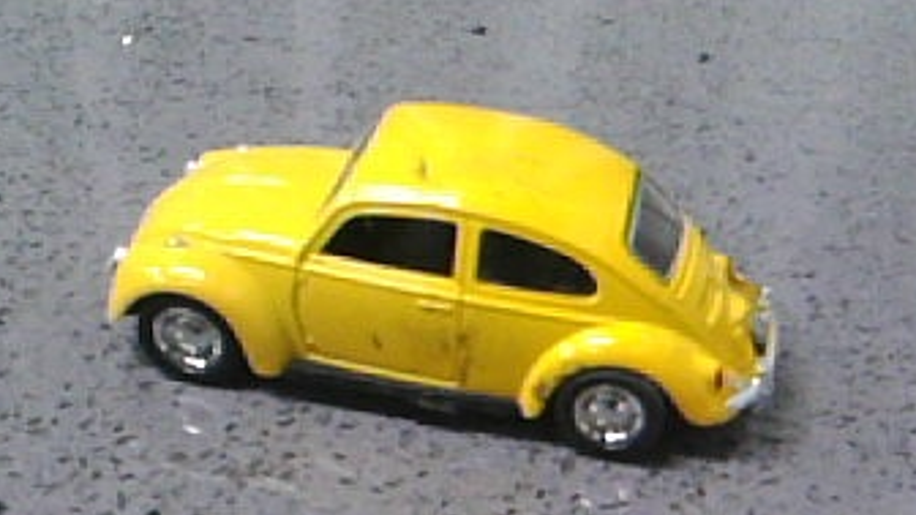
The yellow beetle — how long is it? 0.104 m
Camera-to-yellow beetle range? 0.201 m
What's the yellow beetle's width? 0.047 m
